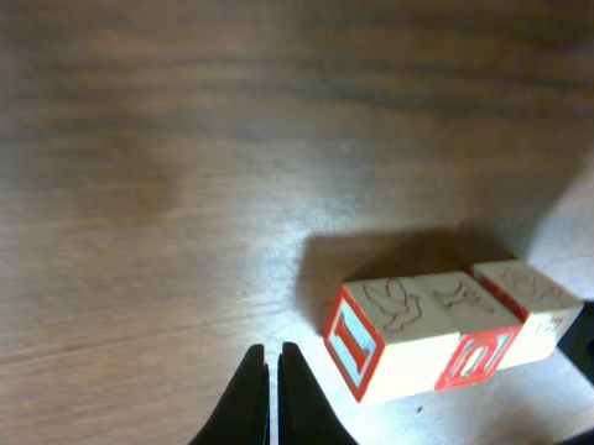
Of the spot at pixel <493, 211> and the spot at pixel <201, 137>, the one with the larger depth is the spot at pixel <493, 211>.
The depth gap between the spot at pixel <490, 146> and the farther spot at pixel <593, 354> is 0.9 inches.
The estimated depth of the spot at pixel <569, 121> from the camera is 5.7 inches.
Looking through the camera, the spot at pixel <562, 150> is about 6.0 inches away.
